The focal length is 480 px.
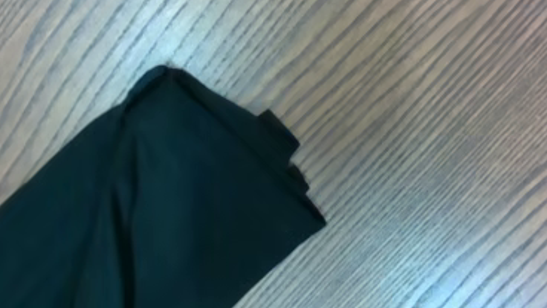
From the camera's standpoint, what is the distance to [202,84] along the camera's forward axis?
11.17 inches

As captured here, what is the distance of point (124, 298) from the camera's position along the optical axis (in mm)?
293

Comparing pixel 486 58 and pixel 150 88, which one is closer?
pixel 150 88

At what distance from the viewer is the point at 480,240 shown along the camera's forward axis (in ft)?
1.009

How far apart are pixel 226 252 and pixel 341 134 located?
0.099 meters

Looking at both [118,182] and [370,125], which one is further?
[370,125]

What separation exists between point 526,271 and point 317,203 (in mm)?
139

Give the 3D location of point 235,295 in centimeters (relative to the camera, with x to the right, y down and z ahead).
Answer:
(-2.4, 8.9, 30.0)

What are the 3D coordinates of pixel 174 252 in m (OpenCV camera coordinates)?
(-0.061, 0.060, 0.290)

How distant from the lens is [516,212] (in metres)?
0.306

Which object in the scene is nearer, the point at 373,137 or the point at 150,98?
the point at 150,98

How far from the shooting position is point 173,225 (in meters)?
0.286

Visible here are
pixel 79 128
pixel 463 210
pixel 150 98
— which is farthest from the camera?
pixel 463 210

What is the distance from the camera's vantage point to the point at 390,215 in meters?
0.302

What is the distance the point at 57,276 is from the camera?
0.293m

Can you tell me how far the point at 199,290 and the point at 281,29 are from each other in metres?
0.166

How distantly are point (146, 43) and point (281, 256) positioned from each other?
0.495ft

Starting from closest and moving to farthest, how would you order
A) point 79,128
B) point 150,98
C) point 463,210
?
point 150,98, point 79,128, point 463,210

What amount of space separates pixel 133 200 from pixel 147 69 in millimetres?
78

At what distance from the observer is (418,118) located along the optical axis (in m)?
0.293

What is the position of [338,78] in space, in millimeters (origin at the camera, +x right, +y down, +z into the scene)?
(37, -44, 287)

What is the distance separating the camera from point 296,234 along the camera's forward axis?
29.0cm

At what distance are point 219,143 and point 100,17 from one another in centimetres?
10.1
